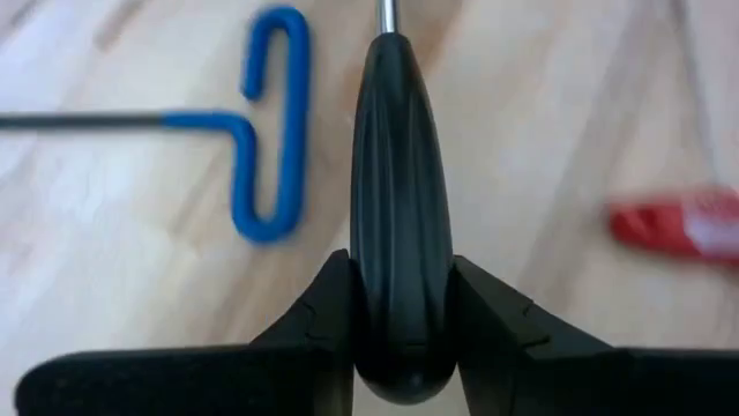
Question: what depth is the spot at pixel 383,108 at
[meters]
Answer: 0.102 metres.

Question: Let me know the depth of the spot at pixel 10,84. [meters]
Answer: 0.163 metres.

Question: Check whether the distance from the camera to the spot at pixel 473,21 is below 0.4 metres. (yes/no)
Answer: Yes.

